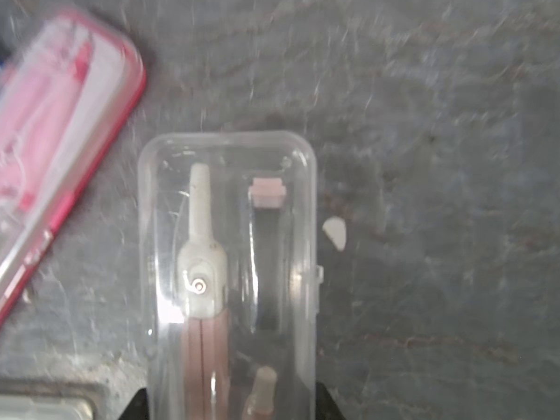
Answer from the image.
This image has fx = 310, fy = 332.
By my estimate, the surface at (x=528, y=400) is 0.127 m from the camera.
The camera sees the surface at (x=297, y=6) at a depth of 0.146 m.
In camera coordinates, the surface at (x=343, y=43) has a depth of 0.145 m.
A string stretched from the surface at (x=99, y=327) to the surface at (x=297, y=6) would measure 0.155 m.
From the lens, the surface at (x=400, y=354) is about 0.128 m away.
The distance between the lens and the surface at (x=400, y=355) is 0.128 m.
